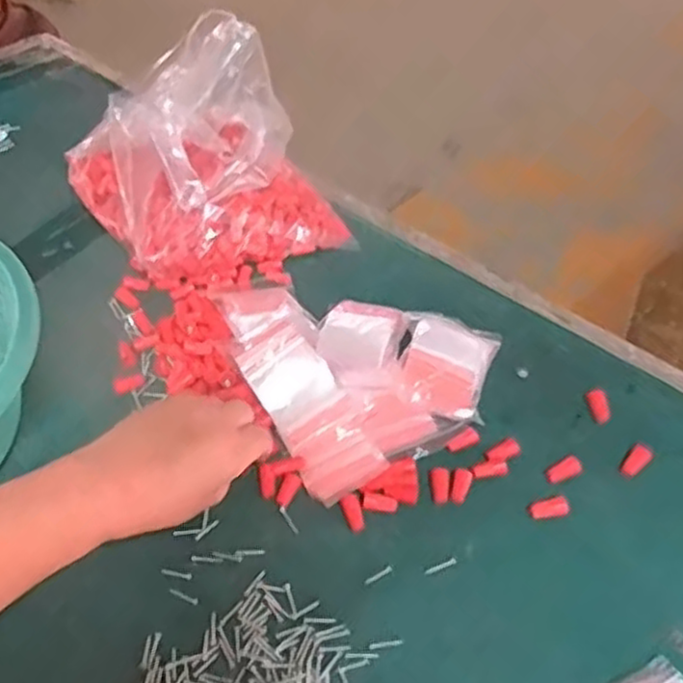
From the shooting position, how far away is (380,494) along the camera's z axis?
0.498m

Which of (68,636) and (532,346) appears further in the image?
(532,346)

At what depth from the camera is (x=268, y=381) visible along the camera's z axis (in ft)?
1.768

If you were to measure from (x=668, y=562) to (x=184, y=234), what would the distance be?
1.398 feet

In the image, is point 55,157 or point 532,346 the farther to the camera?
point 55,157

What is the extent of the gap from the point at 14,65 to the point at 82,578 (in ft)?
2.523

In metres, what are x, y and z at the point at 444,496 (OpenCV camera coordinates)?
(0.065, 0.103, 0.504)

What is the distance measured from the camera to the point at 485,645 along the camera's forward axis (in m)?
0.439

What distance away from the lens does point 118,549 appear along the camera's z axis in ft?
1.503

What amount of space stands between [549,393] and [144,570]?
1.066 feet

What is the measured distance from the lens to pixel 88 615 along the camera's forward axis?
43.0 cm

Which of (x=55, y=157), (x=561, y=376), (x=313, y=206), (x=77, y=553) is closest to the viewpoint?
(x=77, y=553)

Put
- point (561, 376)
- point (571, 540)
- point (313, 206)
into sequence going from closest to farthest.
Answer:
point (571, 540), point (561, 376), point (313, 206)

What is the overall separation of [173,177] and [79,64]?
17.77 inches

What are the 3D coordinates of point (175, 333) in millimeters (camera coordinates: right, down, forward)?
(-139, -6, 592)

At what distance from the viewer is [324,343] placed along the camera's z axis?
0.560 m

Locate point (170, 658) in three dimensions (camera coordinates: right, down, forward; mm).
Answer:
(-101, 185, 416)

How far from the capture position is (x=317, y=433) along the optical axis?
1.698 ft

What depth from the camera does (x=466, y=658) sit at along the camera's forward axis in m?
0.432

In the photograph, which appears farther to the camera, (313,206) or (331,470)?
(313,206)

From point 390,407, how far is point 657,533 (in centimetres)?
18.2

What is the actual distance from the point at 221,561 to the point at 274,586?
0.125 ft

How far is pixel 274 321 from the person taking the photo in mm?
563
